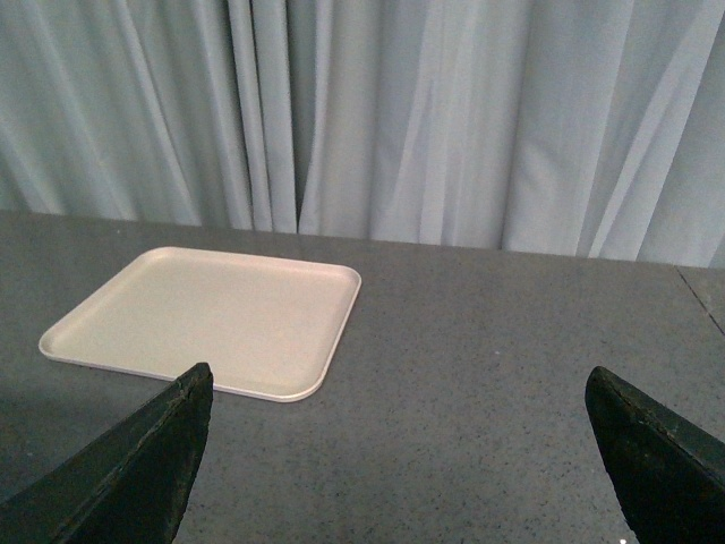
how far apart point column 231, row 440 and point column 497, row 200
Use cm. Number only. 45
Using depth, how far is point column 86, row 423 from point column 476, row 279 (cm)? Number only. 45
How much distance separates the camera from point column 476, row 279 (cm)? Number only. 58
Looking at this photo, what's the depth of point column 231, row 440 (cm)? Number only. 37
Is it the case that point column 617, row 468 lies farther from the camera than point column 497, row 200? no
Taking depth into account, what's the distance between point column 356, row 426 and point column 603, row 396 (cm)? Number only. 31
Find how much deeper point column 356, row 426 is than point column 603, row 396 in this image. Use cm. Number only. 29
